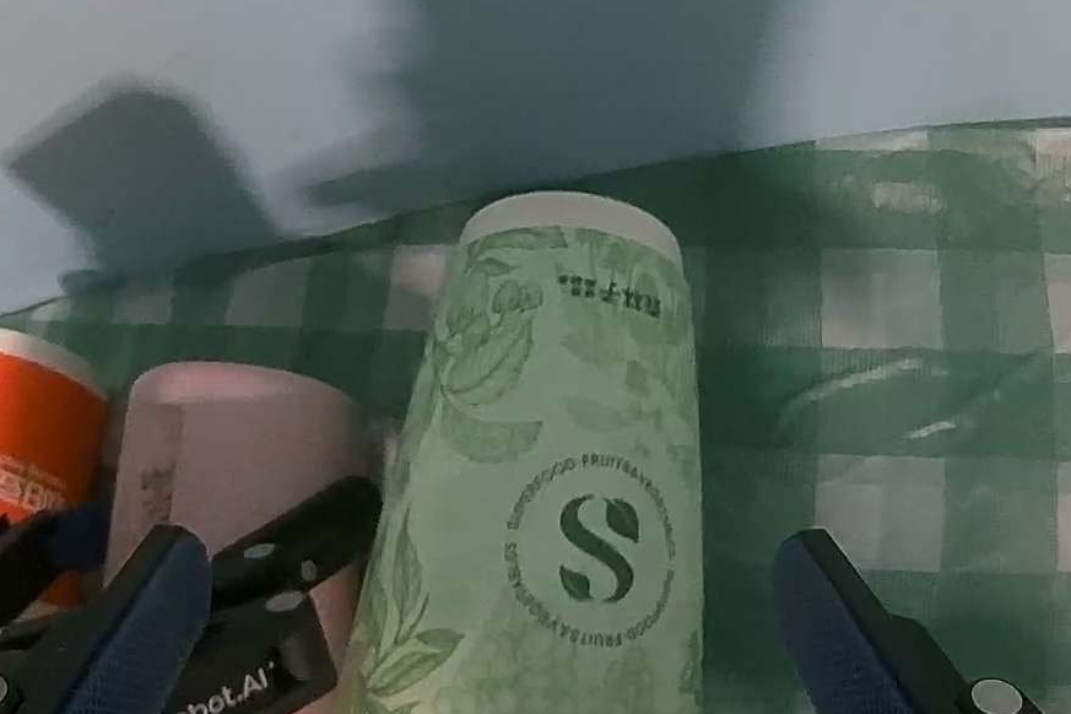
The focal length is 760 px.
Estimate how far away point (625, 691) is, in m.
0.122
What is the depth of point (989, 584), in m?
0.154
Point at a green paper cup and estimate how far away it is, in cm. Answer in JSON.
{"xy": [522, 672], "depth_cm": 12.1}
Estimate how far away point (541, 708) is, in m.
0.117
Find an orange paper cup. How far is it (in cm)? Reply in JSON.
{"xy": [17, 439], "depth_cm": 23.0}
